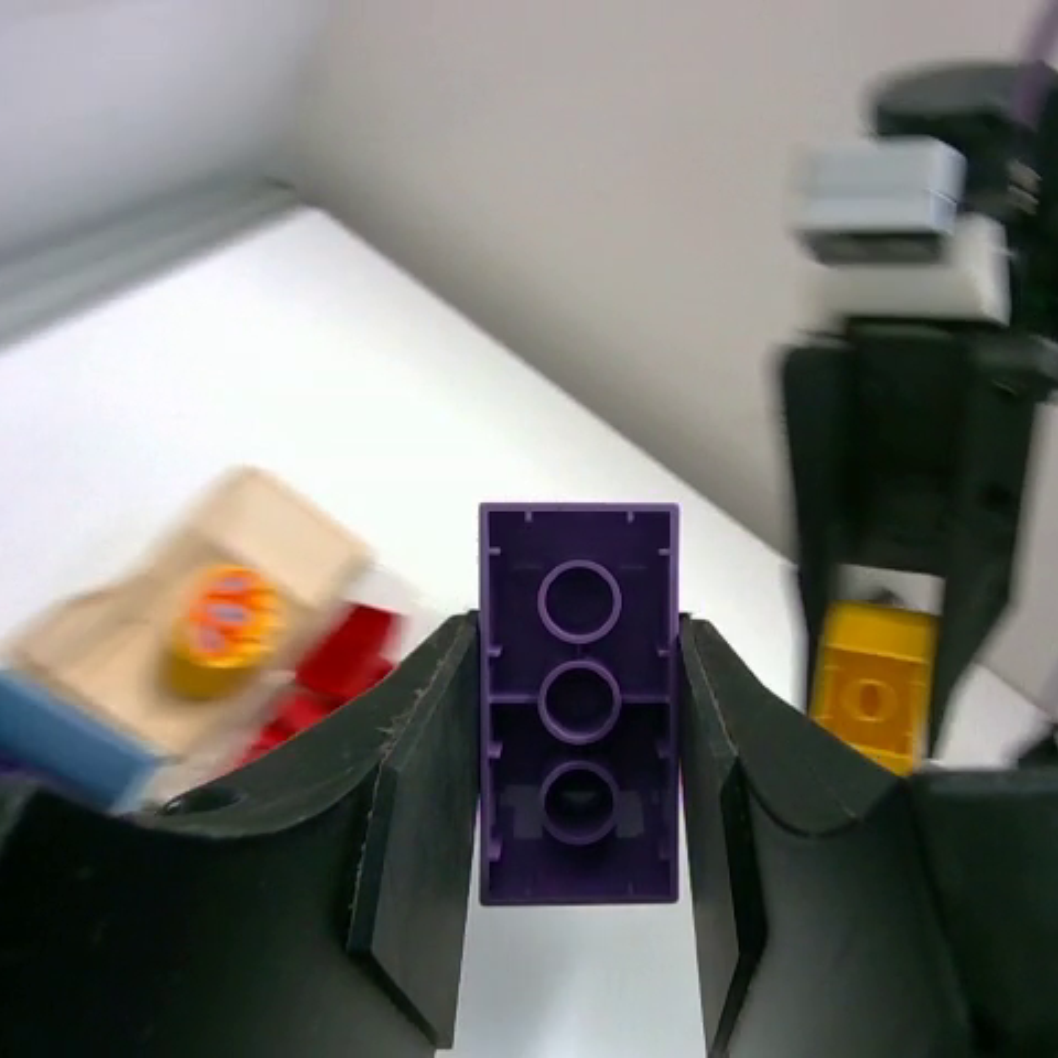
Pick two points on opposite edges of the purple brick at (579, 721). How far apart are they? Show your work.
Physical span ≈ 6.4 cm
Edges: (579, 505), (579, 902)
Apparent span = 902 - 505 = 397 px
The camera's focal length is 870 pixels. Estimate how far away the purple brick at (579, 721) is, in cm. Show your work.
Distance from the camera = focal length · physical span / apparent span = 870 · 6.4 / 397 = 14.0 cm
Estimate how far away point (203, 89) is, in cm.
64.3
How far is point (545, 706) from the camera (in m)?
0.134
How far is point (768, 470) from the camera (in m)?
0.862
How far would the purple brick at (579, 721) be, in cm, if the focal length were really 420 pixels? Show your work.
Distance from the camera = focal length · physical span / apparent span = 420 · 6.4 / 397 = 6.8 cm
